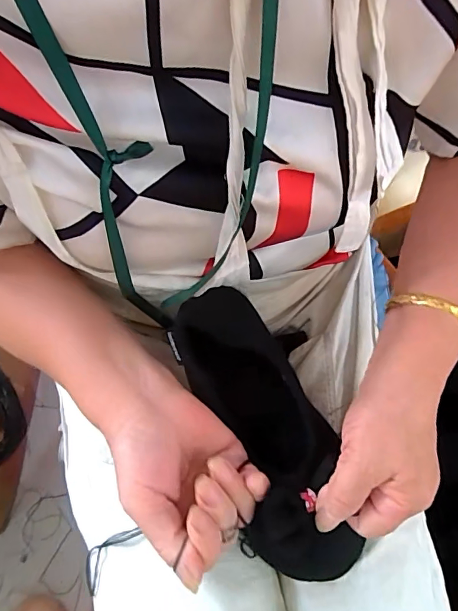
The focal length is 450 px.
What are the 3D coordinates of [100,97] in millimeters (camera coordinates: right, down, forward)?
(-61, -99, 215)

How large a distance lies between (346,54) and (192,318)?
194 mm

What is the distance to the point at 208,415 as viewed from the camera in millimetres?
315

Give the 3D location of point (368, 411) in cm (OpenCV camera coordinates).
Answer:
(8.6, 6.6, 27.9)

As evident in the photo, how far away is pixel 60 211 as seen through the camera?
0.853 ft

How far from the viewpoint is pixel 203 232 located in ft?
0.910

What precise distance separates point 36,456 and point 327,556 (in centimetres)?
67.5

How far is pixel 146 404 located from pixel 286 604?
0.632 ft

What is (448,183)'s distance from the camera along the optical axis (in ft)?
1.064

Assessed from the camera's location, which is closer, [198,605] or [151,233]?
[151,233]

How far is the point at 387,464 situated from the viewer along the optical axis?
266mm

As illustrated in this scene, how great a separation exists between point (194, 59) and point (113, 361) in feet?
0.646

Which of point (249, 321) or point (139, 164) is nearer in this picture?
point (139, 164)

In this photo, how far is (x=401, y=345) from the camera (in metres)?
0.291

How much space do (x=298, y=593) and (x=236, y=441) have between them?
124 mm

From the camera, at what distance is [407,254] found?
339mm

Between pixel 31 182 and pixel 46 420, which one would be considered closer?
pixel 31 182

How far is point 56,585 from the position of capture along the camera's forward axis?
28.20 inches

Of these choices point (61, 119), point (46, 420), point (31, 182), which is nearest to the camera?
point (61, 119)

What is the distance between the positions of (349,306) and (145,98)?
27.6 cm

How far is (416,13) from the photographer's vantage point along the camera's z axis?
0.639 feet

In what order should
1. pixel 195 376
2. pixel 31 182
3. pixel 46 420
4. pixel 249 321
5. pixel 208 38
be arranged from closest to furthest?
pixel 208 38, pixel 31 182, pixel 195 376, pixel 249 321, pixel 46 420

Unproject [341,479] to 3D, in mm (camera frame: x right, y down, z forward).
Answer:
(70, 108, 278)
